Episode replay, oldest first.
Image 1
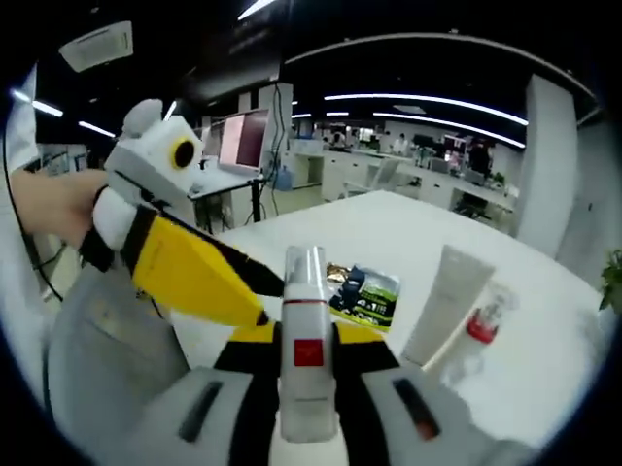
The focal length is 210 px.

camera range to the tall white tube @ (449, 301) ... 15.7 cm
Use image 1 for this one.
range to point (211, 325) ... 27.5 cm
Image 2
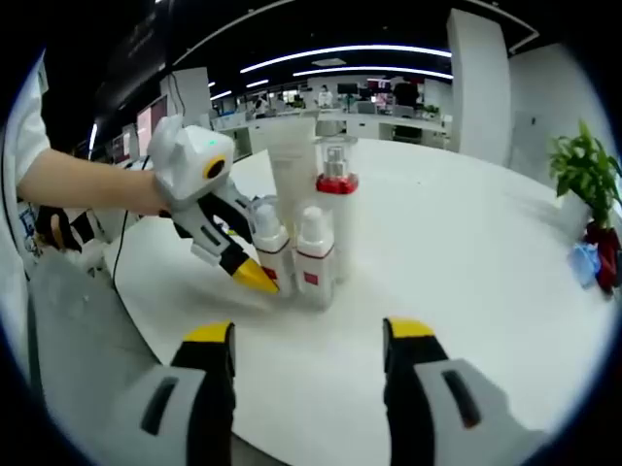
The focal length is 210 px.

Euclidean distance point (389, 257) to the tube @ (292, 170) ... 17.9 cm
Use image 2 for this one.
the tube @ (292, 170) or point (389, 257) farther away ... Point (389, 257)
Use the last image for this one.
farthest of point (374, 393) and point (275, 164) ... Point (275, 164)
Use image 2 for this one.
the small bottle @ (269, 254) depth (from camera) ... 18.2 cm
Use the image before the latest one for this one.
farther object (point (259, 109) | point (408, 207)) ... Point (408, 207)
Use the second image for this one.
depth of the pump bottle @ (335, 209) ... 18.9 cm
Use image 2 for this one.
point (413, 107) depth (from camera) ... 289.6 cm
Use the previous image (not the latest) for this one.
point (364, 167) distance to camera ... 250.0 cm
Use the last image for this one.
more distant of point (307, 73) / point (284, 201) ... Point (307, 73)
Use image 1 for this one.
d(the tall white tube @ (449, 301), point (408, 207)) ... 83.2 cm
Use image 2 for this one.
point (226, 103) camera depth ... 444.1 cm
